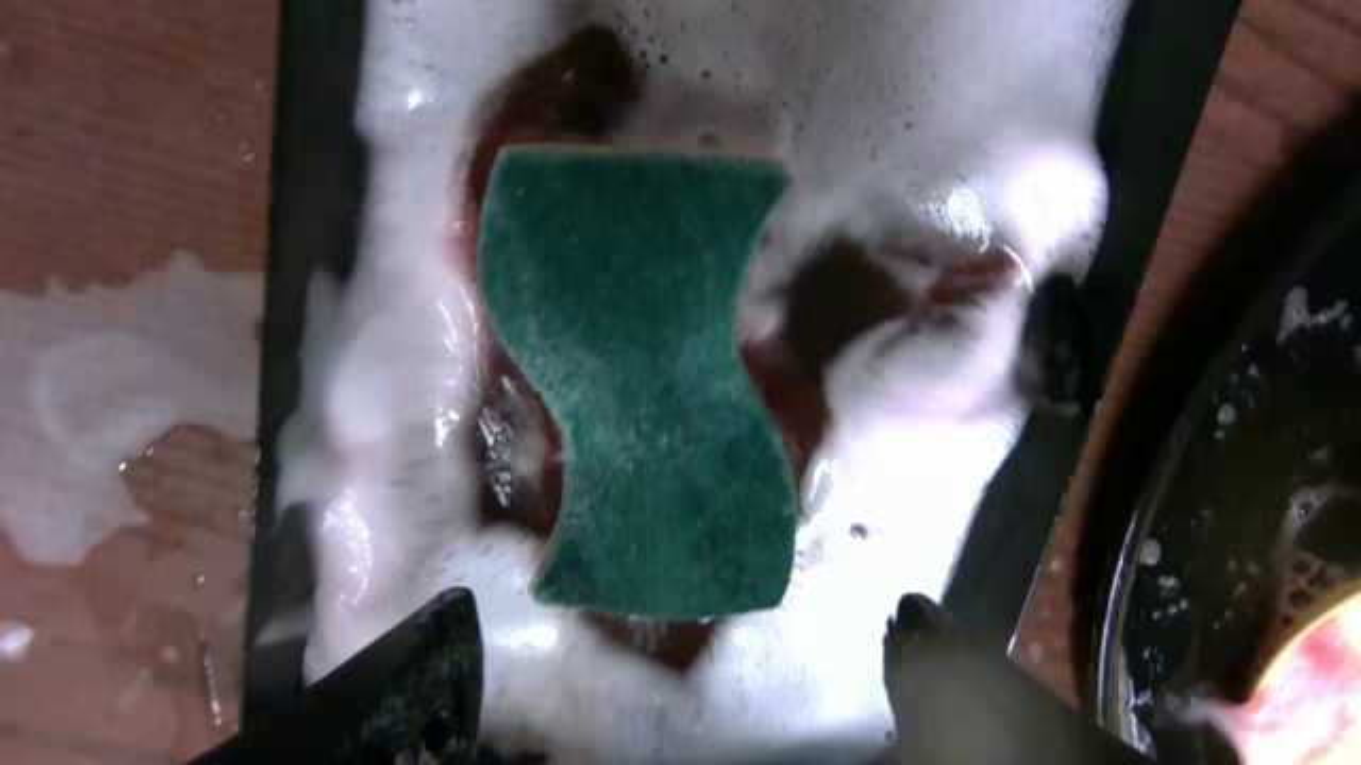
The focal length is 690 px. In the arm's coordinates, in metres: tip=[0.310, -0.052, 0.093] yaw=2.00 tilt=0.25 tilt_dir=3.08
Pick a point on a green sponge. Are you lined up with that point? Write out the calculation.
Green sponge: at (641, 383)
Where the gripper would land: (643, 451)
Error right in the picture ~ -0.001 m
Error up in the picture ~ 0.017 m
Picture right, in the arm's axes = (cos(yaw), sin(yaw)) = (cos(2.00), sin(2.00)) = (-0.416, 0.909)
Picture up, in the arm's axes = (-sin(yaw), cos(yaw)) = (-0.909, -0.416)
Move = error right * picture right + error up * picture up = -0.001 * (-0.416, 0.909) + 0.017 * (-0.909, -0.416) = (-0.015, -0.008) m
New position = tip + move = (0.310, -0.052) + (-0.015, -0.008) = (0.295, -0.060) m
Length of the move = sqrt((-0.015)**2 + (-0.008)**2) = 0.017 m
Lined up (within 0.02 m)? 0.017 < 0.02, so yes
